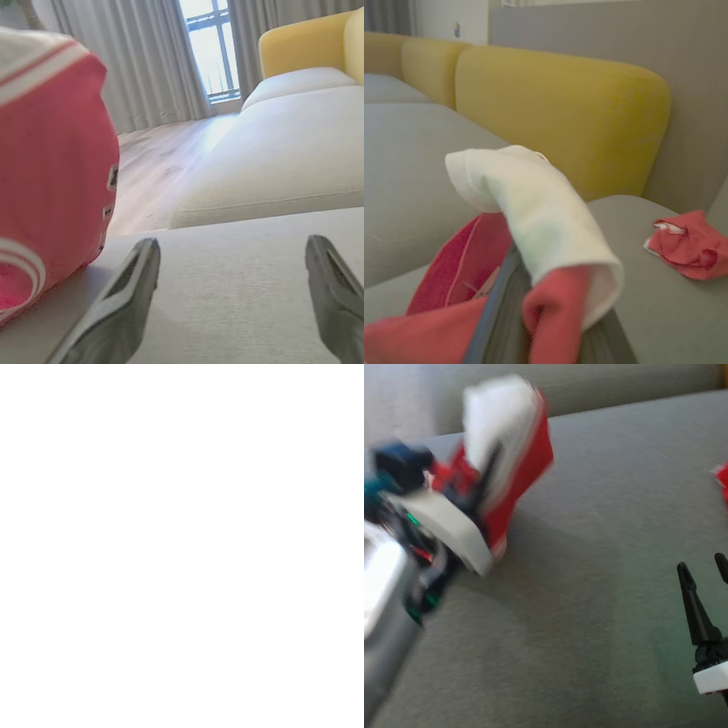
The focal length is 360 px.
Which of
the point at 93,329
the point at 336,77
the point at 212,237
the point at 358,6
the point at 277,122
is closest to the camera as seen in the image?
the point at 93,329

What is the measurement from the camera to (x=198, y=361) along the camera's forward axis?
0.241 m

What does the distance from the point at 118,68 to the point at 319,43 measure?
2.207 meters

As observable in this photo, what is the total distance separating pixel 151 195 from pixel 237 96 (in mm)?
2258

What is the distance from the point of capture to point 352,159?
0.621m

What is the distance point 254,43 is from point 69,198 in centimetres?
358.6

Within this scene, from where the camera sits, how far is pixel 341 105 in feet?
3.512

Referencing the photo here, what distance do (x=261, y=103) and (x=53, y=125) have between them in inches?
51.42

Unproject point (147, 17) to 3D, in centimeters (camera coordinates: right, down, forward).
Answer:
(-32.3, -160.7, 377.3)

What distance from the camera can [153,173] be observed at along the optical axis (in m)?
2.307

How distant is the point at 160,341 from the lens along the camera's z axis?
27.0 cm

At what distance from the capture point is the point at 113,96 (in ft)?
13.424

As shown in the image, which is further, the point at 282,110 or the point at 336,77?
the point at 336,77

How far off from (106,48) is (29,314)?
12.981ft

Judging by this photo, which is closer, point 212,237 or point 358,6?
point 212,237

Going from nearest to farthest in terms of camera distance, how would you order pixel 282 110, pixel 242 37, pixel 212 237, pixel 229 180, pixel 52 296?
pixel 52 296 → pixel 212 237 → pixel 229 180 → pixel 282 110 → pixel 242 37

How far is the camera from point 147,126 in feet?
13.543

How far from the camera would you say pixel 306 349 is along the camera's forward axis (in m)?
0.225

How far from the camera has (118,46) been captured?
394.7 centimetres

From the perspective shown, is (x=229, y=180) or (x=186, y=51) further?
(x=186, y=51)

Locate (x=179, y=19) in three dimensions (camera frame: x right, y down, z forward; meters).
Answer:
(-0.016, -1.565, 3.685)

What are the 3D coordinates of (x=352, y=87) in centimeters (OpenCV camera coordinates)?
(66.4, -37.1, 137.7)

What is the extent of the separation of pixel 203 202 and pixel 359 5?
10.924ft
